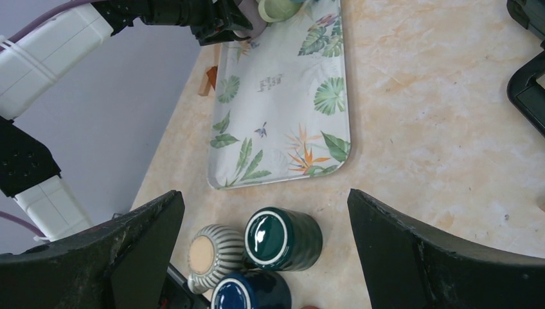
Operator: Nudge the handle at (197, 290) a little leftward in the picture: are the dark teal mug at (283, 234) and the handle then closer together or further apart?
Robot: further apart
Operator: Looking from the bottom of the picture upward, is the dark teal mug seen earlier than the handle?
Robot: no
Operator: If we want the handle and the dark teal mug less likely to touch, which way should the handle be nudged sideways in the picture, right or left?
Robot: left
